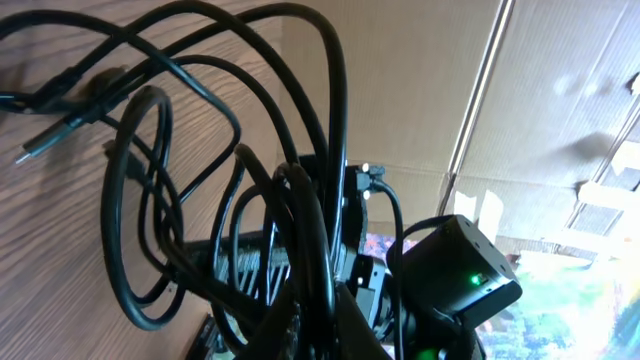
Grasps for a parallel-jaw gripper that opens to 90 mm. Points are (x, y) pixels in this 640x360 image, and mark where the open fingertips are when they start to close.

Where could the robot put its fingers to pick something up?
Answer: [[41, 53], [82, 93]]

